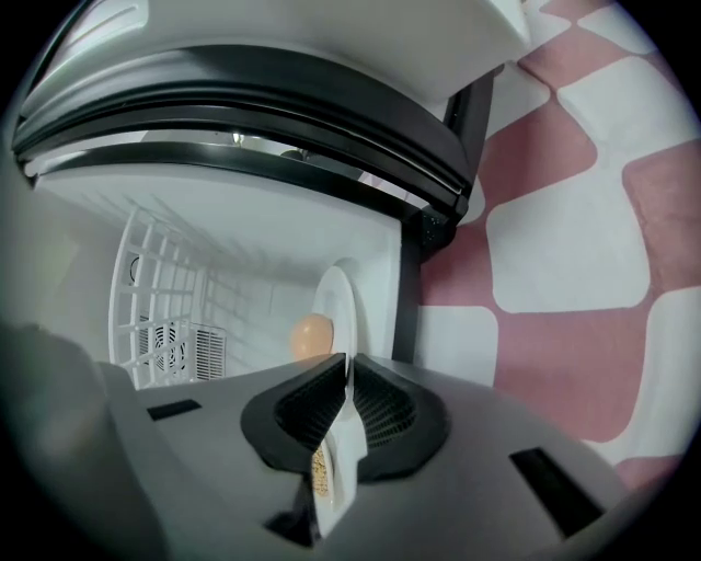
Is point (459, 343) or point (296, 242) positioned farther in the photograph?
point (296, 242)

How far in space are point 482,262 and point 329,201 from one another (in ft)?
0.368

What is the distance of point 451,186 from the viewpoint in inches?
3.09

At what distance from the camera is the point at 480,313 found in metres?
0.095

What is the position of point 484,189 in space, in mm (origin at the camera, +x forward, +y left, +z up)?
(99, -103, 68)

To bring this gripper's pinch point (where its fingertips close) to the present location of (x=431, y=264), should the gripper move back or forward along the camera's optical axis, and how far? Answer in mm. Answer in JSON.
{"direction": "forward", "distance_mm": 38}

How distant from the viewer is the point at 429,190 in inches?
3.08

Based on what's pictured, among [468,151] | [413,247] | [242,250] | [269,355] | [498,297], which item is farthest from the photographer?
[269,355]

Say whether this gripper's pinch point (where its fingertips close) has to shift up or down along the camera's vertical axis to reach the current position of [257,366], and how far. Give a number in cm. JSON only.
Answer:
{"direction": "down", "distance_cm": 10.1}

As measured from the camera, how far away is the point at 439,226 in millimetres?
113

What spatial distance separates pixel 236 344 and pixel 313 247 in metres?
0.227

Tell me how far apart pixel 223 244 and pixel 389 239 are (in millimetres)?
188

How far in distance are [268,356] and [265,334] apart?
0.128 ft

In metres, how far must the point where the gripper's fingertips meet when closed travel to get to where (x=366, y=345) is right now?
0.027

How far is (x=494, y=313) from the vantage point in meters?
0.086

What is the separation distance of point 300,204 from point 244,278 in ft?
0.734

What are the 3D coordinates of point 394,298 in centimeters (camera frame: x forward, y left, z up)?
(11.1, -3.0, -1.5)

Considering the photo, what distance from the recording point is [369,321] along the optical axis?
128 millimetres

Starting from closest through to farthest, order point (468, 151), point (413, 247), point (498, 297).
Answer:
1. point (468, 151)
2. point (498, 297)
3. point (413, 247)

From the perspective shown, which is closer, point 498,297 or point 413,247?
point 498,297

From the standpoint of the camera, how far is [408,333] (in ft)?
0.371

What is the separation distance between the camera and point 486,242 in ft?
0.320

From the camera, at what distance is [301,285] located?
0.286 metres

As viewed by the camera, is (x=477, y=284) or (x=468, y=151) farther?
(x=477, y=284)

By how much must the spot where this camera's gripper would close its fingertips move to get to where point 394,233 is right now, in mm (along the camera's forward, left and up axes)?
(8, -38, 84)

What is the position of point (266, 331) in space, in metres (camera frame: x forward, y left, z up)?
(0.257, 0.142, -0.093)

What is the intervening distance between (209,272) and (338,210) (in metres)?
0.265
